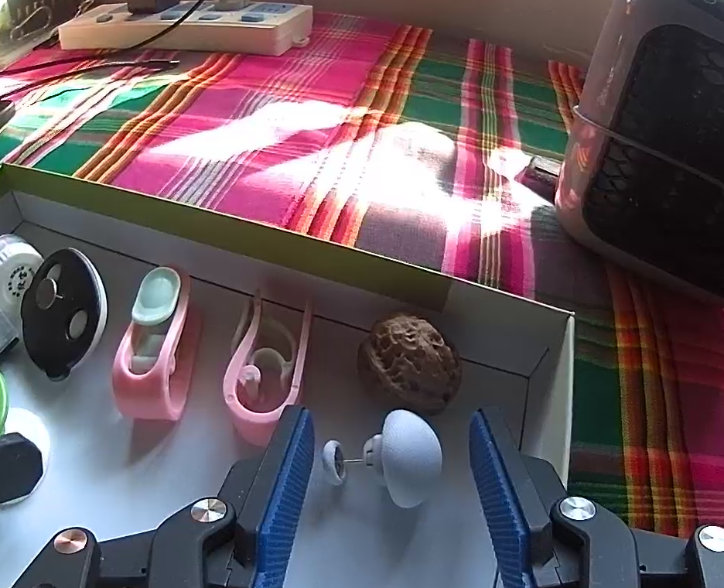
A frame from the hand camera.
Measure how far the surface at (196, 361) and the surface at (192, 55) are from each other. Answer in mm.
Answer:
Approx. 292 mm
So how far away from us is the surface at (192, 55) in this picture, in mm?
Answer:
Approx. 332 mm
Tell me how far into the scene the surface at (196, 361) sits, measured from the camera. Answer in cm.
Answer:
Approx. 15.1 cm
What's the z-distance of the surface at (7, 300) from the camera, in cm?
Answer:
Approx. 14.3 cm
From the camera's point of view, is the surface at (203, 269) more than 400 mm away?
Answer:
No
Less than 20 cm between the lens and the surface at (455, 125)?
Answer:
No
